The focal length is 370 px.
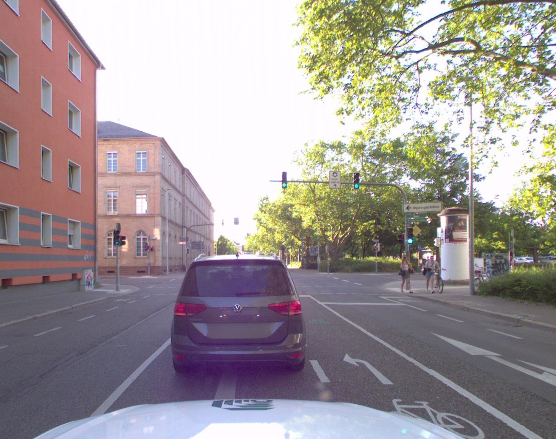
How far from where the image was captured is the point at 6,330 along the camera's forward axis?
795cm

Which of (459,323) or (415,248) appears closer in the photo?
(459,323)

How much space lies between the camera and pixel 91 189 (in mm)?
19249

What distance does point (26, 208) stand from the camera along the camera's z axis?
13135mm

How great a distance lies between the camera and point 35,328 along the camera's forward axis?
8266 mm

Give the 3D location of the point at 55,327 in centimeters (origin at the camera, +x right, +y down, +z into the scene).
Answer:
(-537, 255, 823)

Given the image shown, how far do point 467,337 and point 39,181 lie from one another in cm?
1528

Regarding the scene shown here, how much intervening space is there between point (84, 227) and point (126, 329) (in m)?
12.2

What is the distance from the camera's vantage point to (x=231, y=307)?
4343mm

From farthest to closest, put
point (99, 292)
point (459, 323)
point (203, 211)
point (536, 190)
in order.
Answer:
point (203, 211) > point (99, 292) > point (536, 190) > point (459, 323)

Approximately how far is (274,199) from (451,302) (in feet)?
184

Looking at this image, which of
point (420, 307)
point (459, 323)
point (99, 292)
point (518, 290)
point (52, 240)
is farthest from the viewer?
point (99, 292)

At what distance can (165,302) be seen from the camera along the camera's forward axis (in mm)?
13242

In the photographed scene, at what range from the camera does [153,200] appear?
36.5 metres

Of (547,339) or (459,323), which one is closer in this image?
(547,339)

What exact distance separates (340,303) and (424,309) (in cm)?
265

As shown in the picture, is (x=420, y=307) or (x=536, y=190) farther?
(x=536, y=190)

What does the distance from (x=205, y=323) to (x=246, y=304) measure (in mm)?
551

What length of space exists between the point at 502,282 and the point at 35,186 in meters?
17.8

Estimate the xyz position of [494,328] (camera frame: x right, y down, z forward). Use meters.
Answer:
(4.92, 2.50, 9.02)

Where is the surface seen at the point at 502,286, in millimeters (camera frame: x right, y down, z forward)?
(7941, 2434, 14267)

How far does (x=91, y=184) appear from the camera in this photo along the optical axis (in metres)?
19.2

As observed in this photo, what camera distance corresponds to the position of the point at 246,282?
15.0 ft
